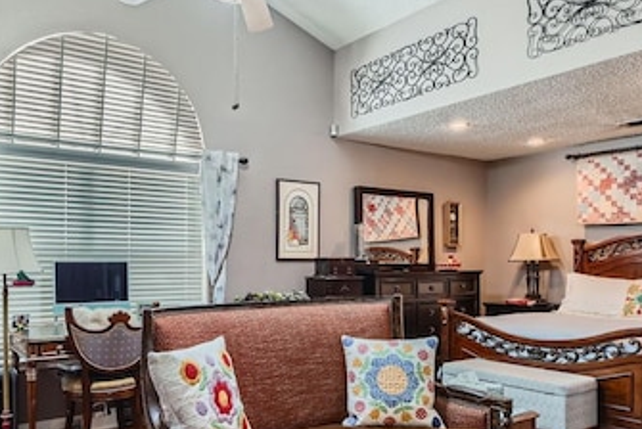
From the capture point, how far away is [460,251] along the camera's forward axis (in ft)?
22.4

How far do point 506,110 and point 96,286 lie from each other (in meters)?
3.40

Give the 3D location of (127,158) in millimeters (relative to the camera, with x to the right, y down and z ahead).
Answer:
(-1540, -441, 4427)

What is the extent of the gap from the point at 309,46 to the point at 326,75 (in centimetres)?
32

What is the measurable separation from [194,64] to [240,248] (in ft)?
5.21

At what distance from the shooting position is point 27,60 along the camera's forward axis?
13.0ft

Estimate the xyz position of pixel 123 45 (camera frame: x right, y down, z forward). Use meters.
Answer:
(-1.54, -1.31, 4.39)

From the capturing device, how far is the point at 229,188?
476 centimetres

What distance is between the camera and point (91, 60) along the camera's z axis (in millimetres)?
4254

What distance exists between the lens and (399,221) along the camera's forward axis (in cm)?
614

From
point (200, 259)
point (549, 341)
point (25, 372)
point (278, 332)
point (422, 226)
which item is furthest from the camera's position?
point (422, 226)

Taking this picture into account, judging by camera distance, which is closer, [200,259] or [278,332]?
[278,332]

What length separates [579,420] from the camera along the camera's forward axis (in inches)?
142

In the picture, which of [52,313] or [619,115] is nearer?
[52,313]

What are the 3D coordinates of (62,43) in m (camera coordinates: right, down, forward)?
(-1.91, -1.25, 4.11)

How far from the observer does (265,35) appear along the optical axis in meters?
5.22

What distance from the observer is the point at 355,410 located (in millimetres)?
2429

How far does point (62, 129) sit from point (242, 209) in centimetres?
160

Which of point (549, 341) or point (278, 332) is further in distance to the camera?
point (549, 341)

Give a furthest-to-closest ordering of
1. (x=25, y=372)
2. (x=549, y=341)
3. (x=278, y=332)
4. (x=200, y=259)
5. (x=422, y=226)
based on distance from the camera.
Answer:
(x=422, y=226)
(x=200, y=259)
(x=549, y=341)
(x=25, y=372)
(x=278, y=332)

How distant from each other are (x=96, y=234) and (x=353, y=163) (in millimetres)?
2644

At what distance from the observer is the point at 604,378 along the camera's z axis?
3.78 m

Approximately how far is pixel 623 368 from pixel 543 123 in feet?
7.48
